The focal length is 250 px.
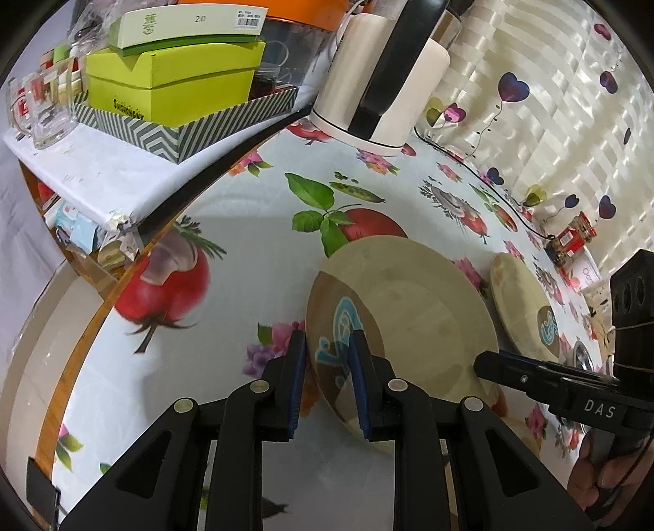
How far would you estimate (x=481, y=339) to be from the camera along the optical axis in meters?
0.157

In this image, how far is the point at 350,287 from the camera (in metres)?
0.145

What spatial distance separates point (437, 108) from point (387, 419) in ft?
1.649

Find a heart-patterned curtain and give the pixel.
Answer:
(544, 101)

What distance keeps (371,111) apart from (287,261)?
0.694 ft

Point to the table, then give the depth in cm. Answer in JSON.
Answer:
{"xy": [229, 228], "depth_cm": 15.9}

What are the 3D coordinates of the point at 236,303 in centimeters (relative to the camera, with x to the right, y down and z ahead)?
(-4.9, 1.6, 13.4)

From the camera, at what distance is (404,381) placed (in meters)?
0.077

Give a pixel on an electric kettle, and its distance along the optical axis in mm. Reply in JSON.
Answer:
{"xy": [380, 77], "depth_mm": 169}

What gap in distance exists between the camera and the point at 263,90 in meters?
0.267

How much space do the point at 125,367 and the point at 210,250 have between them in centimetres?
8.7

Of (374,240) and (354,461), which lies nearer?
(354,461)

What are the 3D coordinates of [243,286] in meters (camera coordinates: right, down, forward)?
(-0.048, 0.007, 0.141)

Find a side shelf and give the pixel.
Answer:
[103, 176]

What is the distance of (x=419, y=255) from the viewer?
6.93 inches

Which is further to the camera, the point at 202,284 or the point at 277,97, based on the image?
the point at 277,97

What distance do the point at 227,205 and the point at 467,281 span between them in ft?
0.631

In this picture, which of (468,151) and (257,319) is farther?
(468,151)

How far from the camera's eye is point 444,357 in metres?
0.148

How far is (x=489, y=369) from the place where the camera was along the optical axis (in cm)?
13.1

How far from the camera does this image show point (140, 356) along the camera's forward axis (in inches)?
3.89
